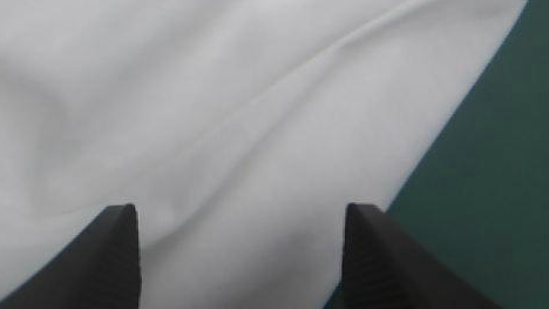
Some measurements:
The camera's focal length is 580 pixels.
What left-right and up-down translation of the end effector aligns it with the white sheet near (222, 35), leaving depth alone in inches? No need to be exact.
left by 0 inches / up by 1 inch
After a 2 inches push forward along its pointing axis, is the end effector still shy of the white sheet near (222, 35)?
yes
